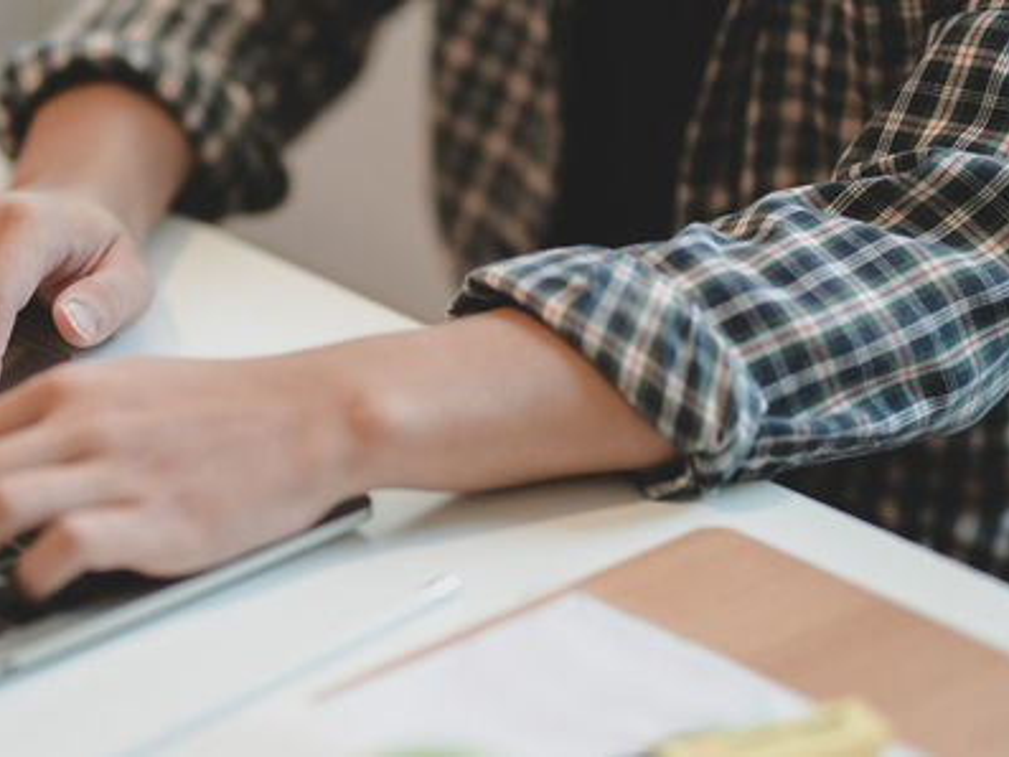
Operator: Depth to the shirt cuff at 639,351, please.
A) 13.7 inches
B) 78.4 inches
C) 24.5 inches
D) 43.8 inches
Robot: D
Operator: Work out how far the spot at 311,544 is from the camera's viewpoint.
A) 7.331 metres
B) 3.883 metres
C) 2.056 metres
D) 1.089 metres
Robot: D
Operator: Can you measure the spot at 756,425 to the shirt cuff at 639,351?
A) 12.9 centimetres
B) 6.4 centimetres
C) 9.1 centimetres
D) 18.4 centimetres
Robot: B
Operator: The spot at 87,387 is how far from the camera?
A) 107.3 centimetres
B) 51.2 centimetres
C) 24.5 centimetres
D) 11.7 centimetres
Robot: A
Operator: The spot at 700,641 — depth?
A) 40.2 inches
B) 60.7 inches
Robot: A
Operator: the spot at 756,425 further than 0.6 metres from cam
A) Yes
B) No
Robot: A
